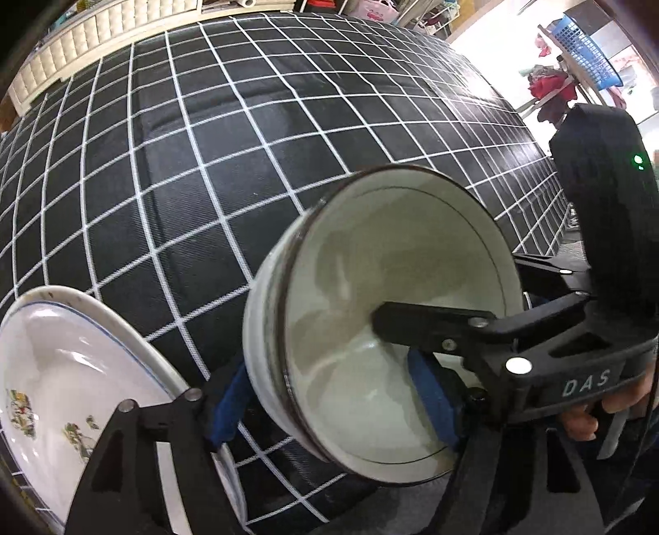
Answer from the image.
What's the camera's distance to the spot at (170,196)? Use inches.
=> Maybe 4.3 in.
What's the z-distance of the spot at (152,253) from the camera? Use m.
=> The camera is 0.101 m from the spot at (152,253).
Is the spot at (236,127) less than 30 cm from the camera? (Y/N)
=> Y
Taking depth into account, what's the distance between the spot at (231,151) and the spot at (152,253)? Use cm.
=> About 7.4 cm apart.
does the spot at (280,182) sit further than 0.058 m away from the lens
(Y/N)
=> Y
